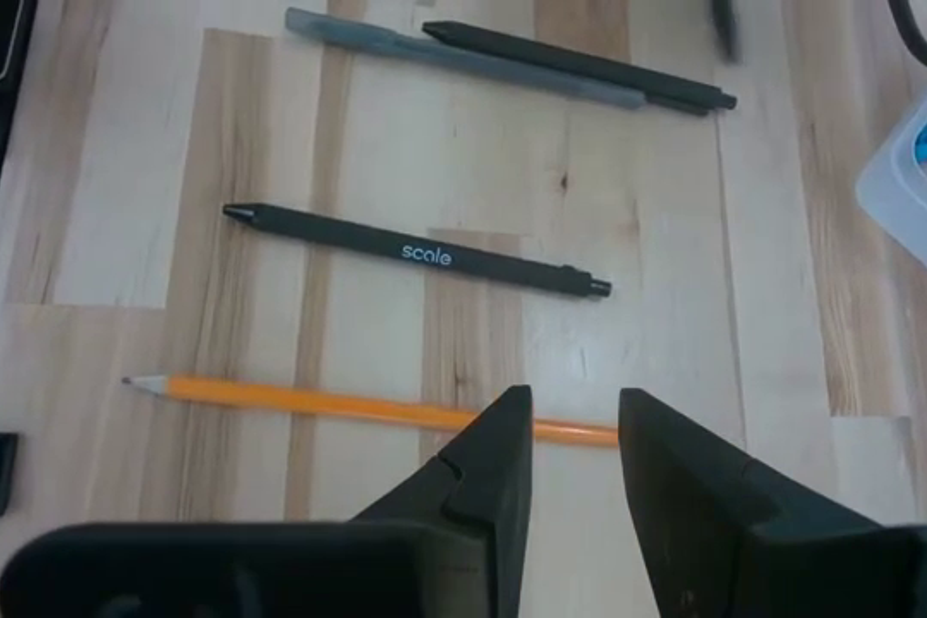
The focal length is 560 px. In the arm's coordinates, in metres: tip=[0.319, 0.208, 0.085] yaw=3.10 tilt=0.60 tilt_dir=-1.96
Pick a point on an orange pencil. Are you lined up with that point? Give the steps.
Orange pencil: pixel (368, 407)
Where the gripper would land if lowered vertically: (489, 415)
Offset right in the image ≈ -0.043 m
Offset up in the image ≈ 0.002 m
Image right, in the arm's axes = (cos(yaw), sin(yaw)) = (cos(3.10), sin(3.10)) = (-0.999, 0.042)
Image up, in the arm's axes = (-sin(yaw), cos(yaw)) = (-0.042, -0.999)
Move = offset right · image right + offset up · image up = -0.043 · (-0.999, 0.042) + 0.002 · (-0.042, -0.999) = (0.043, -0.004) m
New position = tip + move = (0.319, 0.208) + (0.043, -0.004) = (0.362, 0.204) m
Distance to move = √(0.043² + (-0.004)²) = 0.043 m
Lined up (within 0.02 m)? 0.043 ≥ 0.02, so no
